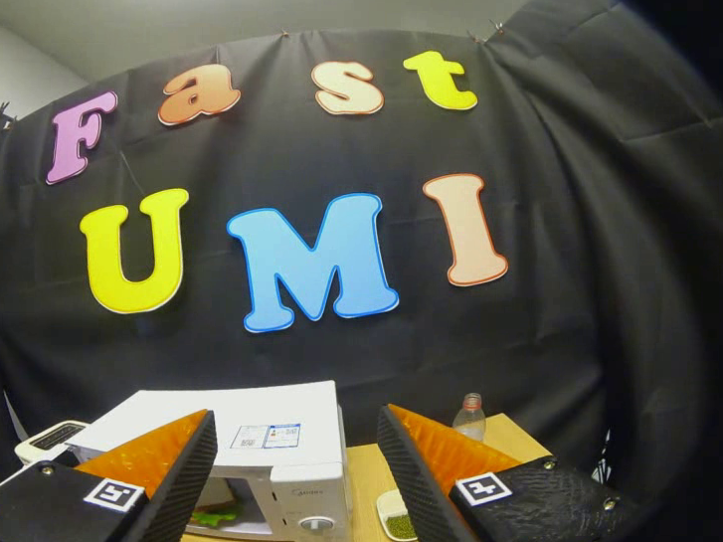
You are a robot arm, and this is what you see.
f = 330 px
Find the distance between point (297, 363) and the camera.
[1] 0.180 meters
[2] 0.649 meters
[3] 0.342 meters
[2] 0.649 meters
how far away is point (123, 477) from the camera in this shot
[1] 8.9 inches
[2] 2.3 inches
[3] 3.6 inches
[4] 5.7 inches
[2] 2.3 inches
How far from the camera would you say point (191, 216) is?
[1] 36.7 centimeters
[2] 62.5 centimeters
[2] 62.5 centimeters
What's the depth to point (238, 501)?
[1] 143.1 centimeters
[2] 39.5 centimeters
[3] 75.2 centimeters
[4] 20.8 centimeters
[2] 39.5 centimeters
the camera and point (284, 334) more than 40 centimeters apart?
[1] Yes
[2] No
[1] Yes
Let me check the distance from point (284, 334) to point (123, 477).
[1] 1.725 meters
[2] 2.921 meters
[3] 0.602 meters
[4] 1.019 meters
[3] 0.602 meters
